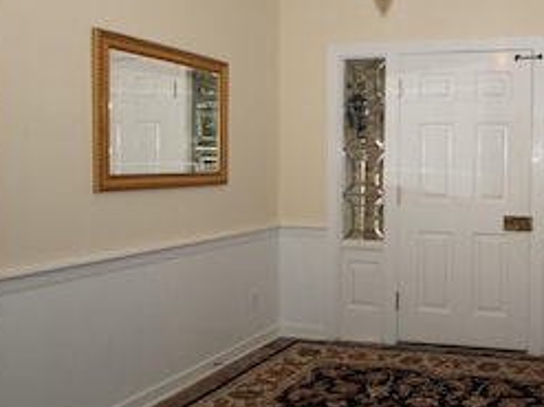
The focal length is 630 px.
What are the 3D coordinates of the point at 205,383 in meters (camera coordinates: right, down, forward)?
(-0.35, 1.10, 4.09)

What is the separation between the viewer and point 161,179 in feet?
12.6

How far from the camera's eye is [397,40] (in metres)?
4.55

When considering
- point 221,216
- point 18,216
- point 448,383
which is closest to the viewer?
point 18,216

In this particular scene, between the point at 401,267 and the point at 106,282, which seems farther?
the point at 401,267

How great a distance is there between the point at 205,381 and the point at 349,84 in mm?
2319

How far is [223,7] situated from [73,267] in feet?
6.48

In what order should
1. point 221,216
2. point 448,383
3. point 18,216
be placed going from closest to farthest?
point 18,216, point 448,383, point 221,216

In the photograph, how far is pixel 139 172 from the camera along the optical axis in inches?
146

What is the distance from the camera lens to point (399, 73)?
456 cm

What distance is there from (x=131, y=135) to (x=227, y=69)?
99 cm

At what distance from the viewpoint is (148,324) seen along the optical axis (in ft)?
12.4

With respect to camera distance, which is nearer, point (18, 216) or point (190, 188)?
point (18, 216)

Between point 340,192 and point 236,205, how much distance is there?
79cm

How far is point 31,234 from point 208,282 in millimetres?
1313

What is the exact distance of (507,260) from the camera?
425 centimetres

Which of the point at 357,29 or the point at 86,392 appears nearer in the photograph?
the point at 86,392

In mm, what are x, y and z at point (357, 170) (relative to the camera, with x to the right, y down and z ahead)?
(674, -252, 4837)

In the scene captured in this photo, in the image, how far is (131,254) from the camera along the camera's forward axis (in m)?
3.64

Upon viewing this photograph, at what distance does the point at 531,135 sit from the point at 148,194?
248cm

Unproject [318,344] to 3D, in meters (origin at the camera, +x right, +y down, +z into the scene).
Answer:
(0.37, 1.03, 4.72)

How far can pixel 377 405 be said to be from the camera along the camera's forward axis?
344 cm

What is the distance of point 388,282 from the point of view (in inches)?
183
